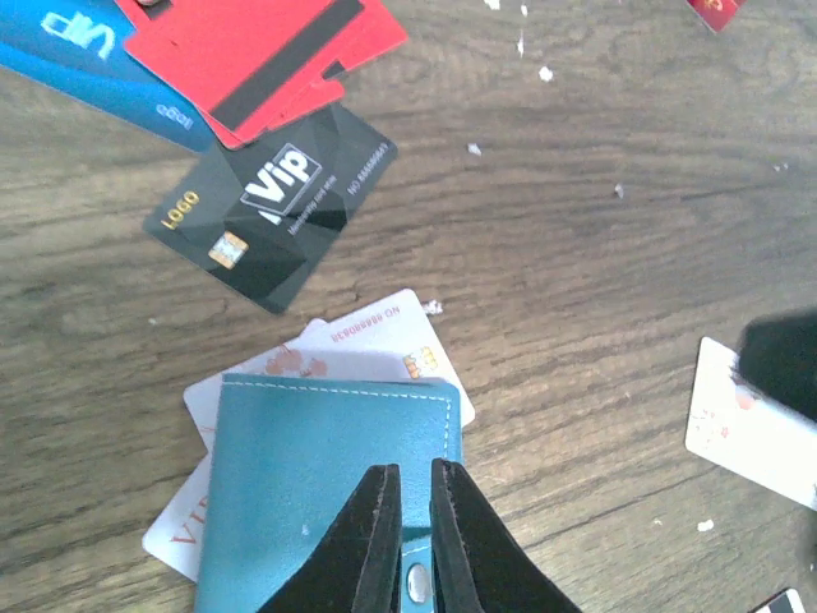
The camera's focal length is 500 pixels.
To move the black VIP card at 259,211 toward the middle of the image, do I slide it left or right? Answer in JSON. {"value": "right"}
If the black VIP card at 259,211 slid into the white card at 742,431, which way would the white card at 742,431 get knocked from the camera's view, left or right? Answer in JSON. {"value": "right"}
